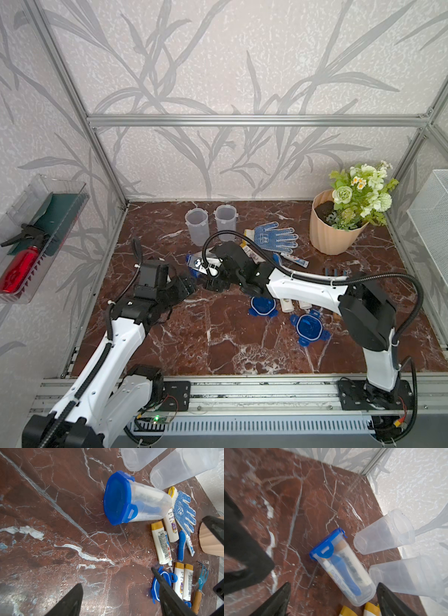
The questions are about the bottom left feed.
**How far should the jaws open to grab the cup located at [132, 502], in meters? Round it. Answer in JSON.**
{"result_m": 0.08}

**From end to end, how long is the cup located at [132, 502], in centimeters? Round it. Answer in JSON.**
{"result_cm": 15}

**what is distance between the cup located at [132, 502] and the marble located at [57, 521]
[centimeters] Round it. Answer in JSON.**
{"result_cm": 13}

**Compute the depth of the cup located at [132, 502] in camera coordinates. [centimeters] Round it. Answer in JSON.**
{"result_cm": 16}

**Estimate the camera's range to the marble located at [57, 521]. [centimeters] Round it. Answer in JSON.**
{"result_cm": 17}

